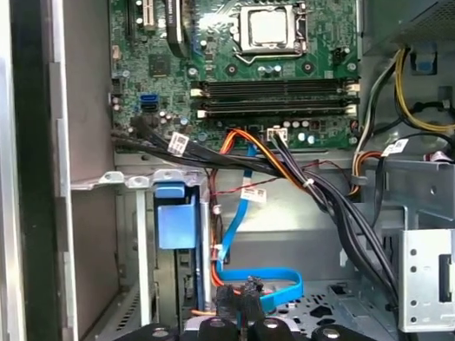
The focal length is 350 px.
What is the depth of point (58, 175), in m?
0.194
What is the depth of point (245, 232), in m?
0.364
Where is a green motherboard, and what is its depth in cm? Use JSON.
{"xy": [229, 40], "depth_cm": 33.9}
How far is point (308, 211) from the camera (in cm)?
36.2
